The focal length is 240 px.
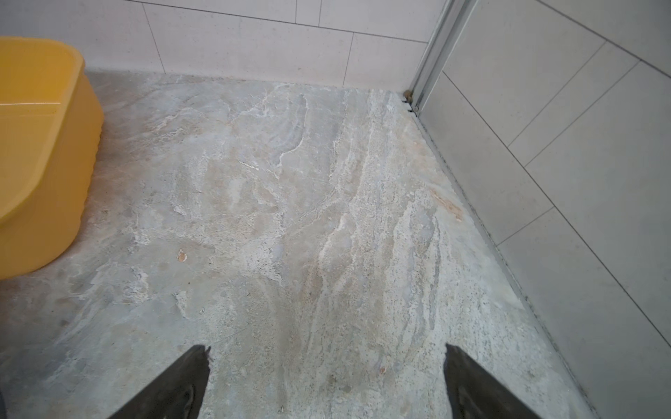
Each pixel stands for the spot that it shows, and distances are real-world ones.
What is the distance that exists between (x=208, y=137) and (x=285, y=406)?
294 millimetres

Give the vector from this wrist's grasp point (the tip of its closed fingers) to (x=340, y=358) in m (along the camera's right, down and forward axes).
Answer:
(0.016, 0.053, 0.103)

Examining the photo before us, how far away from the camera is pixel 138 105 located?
315mm

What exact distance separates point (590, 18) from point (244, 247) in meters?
0.419

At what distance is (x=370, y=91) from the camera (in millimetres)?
442

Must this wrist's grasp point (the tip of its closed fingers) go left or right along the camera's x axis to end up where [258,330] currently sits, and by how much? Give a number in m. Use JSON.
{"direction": "left", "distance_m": 0.053}

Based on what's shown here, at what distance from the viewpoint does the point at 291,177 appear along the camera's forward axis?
0.967ft

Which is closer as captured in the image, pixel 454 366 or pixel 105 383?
pixel 454 366

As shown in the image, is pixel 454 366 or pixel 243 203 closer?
pixel 454 366

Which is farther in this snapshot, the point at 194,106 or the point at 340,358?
the point at 194,106

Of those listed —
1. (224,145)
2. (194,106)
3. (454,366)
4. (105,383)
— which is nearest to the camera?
(454,366)

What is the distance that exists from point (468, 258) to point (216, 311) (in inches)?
10.72

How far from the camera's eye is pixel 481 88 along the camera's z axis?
14.32 inches

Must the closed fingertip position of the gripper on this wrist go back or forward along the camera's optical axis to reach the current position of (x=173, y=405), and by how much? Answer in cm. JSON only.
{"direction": "back", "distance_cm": 2.1}

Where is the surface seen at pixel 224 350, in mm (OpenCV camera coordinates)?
(-77, 92, 187)

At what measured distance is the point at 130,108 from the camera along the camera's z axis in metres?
0.309

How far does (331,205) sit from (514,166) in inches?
10.40

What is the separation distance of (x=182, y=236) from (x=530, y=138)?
0.427 m

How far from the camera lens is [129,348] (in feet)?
0.580

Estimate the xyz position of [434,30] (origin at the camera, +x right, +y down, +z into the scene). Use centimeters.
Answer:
(19.5, -31.9, 41.2)

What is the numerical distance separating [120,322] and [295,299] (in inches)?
5.39

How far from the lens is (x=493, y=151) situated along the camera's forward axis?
1.152 ft

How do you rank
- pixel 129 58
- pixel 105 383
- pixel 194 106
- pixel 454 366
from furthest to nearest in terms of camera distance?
pixel 129 58 → pixel 194 106 → pixel 105 383 → pixel 454 366

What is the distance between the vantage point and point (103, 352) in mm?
173

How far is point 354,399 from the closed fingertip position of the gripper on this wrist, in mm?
121

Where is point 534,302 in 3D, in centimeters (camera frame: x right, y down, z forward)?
(27.5, 9.3, 30.6)

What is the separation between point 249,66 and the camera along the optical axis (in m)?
0.410
